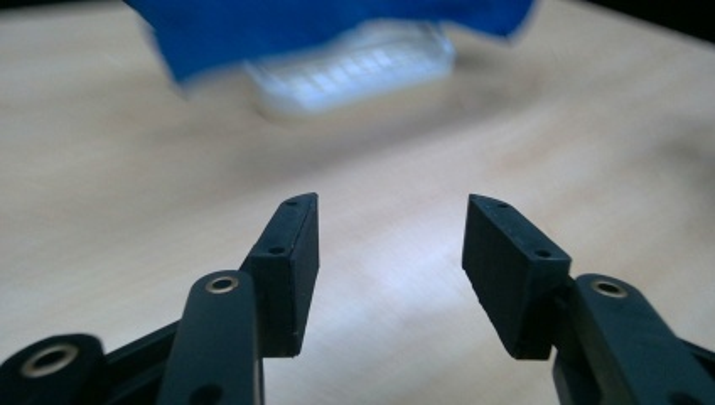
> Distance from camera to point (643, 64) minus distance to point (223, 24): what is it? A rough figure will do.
17 centimeters farther.
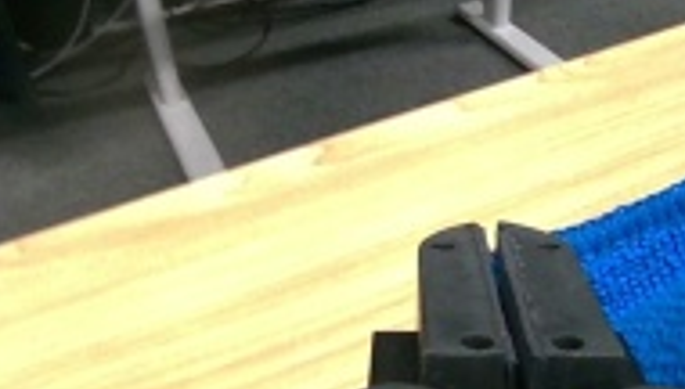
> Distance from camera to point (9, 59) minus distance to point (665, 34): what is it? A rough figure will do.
94 centimeters farther.
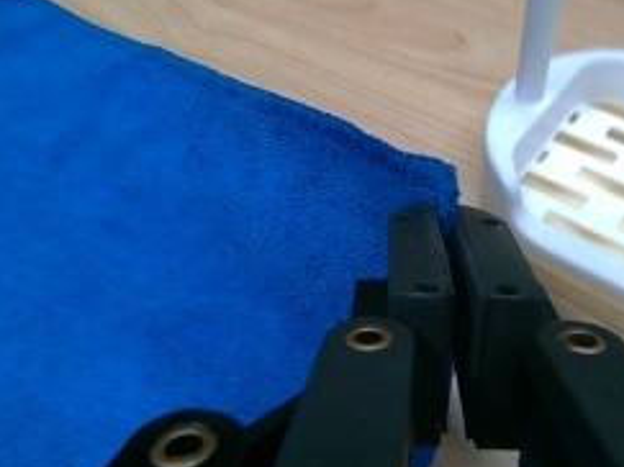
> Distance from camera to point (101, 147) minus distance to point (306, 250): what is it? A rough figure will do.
5 centimeters farther.
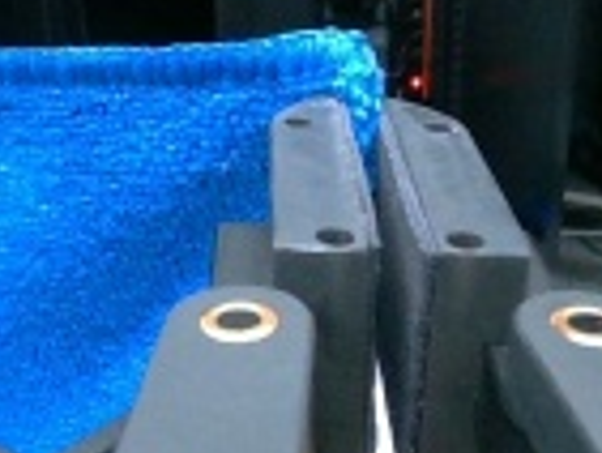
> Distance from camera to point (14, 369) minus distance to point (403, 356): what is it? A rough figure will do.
9 centimeters farther.
